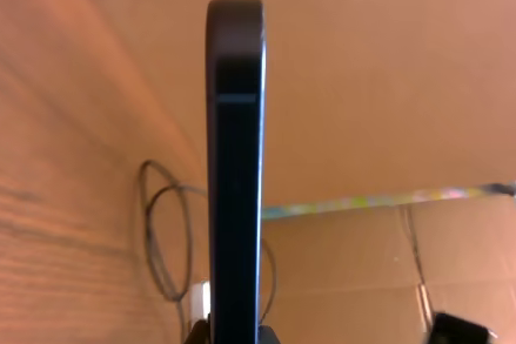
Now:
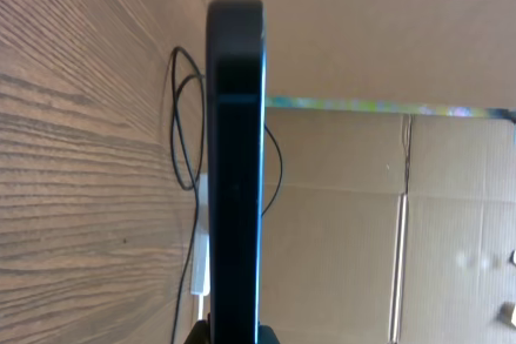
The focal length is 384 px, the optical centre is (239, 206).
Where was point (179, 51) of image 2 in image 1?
[150, 165]
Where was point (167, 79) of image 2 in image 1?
[136, 189]
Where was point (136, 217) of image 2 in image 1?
[104, 326]
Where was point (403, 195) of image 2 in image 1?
[421, 286]
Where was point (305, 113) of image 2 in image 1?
[301, 219]
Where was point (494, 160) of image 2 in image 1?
[505, 235]
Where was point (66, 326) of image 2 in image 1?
out of view
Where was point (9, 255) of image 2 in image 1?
out of view
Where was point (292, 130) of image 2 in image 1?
[291, 238]
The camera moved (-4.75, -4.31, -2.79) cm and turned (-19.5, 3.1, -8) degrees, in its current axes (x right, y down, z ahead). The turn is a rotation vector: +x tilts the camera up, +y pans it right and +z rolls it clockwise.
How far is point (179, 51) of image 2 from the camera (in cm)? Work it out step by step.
Match in image 1: (150, 165)
Lens distortion: small
Without the rotation = (150, 165) rotated by (19.5, -3.1, 8) degrees = (134, 5)
Shift in y = 5 - 51 = -46 px
Pixels from centre = 5 - 206 = -201 px
Depth = (focal length · move down - pixels from centre · move ahead) / shift = (384 · (-4.31) - (-201) · (-2.79)) / (-46) = (-1655.04 - 560.79) / (-46) = -2215.83 / (-46) = 48.2 cm
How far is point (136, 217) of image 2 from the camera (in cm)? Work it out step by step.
Match in image 1: (104, 326)
Lens distortion: small
Without the rotation = (104, 326) rotated by (19.5, -3.1, 8) degrees = (79, 172)
Shift in x = 79 - 136 = -57 px
Pixels from centre = 79 - 239 = -160 px
Depth = (focal length · move right - pixels from centre · move ahead) / shift = (384 · (-4.75) - (-160) · (-2.79)) / (-57) = (-1824 - 446.4) / (-57) = -2270.4 / (-57) = 39.8 cm
